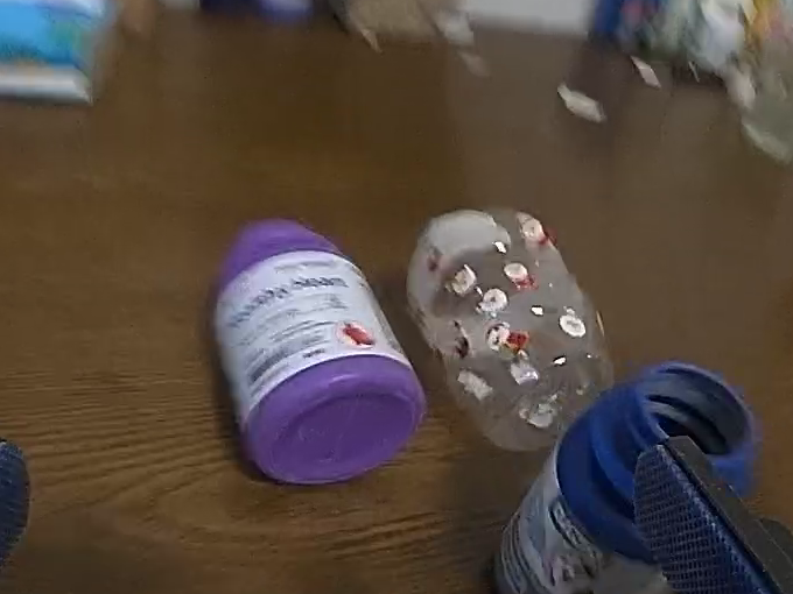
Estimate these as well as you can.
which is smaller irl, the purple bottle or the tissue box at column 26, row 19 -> The purple bottle.
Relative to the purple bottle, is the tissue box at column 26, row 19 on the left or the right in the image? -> Left.
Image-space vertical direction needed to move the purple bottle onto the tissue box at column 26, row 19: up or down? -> Up.
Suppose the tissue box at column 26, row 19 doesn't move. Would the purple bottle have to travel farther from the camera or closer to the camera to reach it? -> Farther.
